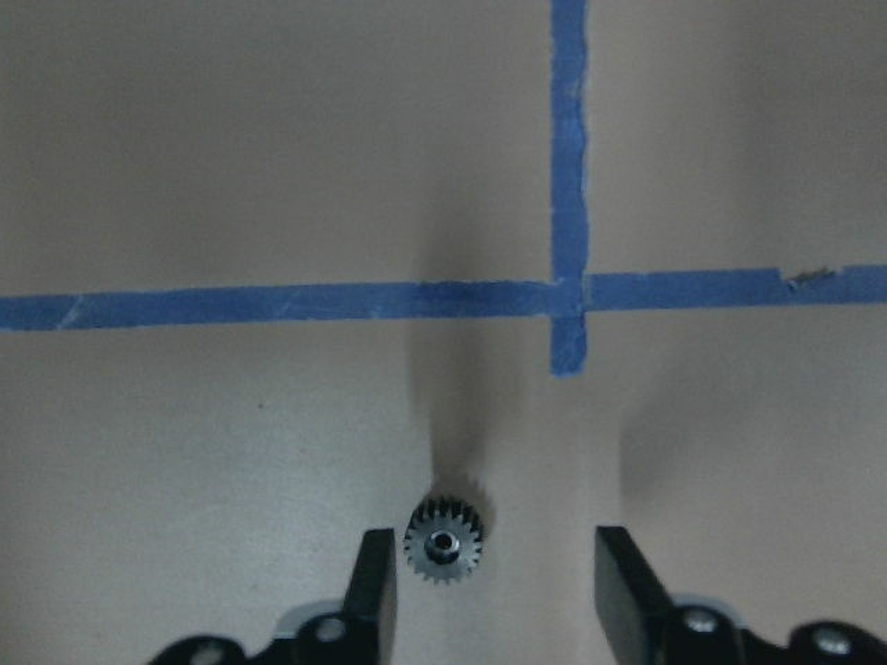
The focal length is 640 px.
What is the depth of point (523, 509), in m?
0.184
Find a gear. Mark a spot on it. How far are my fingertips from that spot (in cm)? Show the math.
Where the fingertips would meet: at (493, 564), depth ~ 16.0 cm
Gear: at (445, 532), depth ~ 17.9 cm
Forward = object depth - fingertip depth = 17.9 - 16.0 = 1.9 cm
Right of the fingertips ~ -1.2 cm
Down from the fingertips ~ -0.2 cm
Total distance = sqrt(forward**2 + right**2 + down**2) = sqrt(1.9**2 + (-1.2)**2 + (-0.2)**2) = 2.3 cm
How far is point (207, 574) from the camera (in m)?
0.192
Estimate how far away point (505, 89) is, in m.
0.167
